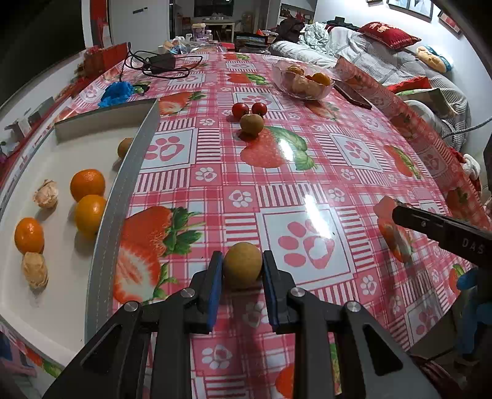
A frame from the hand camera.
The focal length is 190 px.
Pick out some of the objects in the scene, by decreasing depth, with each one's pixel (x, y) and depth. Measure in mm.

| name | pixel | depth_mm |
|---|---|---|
| black smartphone | [353, 97] | 349 |
| black power adapter | [166, 62] | 342 |
| clear plastic bowl | [297, 86] | 269 |
| blue plastic bag | [117, 93] | 252 |
| red cherry tomato | [259, 108] | 225 |
| red cherry tomato | [239, 109] | 218 |
| orange tangerine | [89, 210] | 105 |

